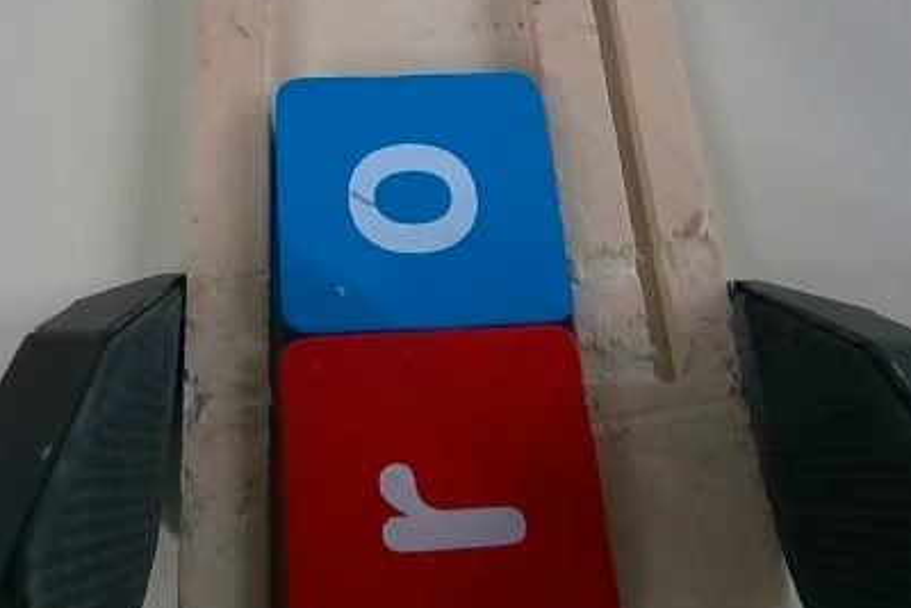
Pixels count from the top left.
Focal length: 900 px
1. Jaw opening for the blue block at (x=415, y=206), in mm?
Somewhere near 30 mm.
